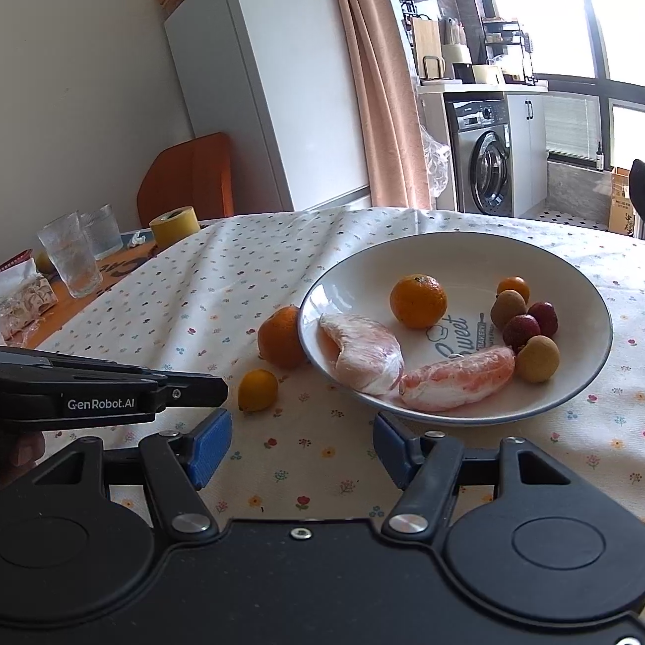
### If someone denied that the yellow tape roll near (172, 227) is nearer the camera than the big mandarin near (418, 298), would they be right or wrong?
Right.

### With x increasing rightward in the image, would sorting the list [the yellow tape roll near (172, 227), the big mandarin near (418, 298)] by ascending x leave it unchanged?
Yes.

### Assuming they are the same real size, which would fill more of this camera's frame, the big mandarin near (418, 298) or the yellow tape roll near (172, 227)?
The big mandarin.

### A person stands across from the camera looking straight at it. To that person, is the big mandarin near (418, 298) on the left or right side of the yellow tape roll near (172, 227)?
Left.

